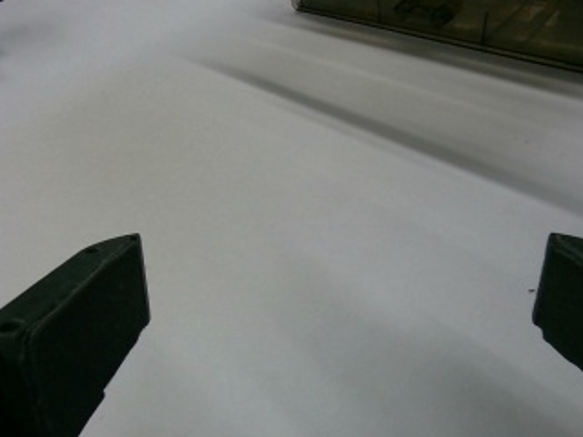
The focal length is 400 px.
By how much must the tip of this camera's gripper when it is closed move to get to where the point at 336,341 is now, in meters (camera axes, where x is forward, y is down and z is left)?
(0.024, 0.036, -0.003)

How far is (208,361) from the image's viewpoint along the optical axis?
0.142 m

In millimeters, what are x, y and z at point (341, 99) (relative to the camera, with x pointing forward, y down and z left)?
(224, -68, -29)

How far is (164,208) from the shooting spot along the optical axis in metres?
0.198

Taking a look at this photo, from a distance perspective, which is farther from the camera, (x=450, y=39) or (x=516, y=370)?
(x=450, y=39)

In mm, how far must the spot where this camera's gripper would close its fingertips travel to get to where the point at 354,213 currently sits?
60

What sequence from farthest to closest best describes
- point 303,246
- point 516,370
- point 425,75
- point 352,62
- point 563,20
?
1. point 352,62
2. point 425,75
3. point 563,20
4. point 303,246
5. point 516,370

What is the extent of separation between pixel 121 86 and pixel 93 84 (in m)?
0.028

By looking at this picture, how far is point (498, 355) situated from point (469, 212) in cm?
5.9

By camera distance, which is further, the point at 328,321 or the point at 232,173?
the point at 232,173

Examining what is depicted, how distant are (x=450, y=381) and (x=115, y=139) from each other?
227 millimetres

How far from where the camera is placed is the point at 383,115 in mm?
207

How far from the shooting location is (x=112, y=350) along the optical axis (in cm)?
7.6

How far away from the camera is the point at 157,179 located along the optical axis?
21.4cm

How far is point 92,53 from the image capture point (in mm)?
345

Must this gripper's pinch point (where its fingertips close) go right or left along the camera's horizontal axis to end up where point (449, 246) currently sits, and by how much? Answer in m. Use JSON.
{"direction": "right", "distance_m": 0.048}

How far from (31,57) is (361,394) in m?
0.416

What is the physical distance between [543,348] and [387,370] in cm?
4.9

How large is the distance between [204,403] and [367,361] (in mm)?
56

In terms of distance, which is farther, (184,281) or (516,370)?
(184,281)

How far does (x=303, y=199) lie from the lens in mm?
181

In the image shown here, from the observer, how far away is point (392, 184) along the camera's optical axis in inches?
6.91

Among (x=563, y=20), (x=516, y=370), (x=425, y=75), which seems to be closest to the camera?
(x=516, y=370)

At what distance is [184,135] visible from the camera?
0.768 ft

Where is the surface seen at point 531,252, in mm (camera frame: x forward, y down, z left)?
(141, 12, -87)

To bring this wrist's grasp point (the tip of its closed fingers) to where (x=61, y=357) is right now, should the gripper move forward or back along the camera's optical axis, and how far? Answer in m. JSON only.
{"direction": "back", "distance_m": 0.050}

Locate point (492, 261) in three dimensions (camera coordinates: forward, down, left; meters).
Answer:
(0.142, 0.016, -0.073)
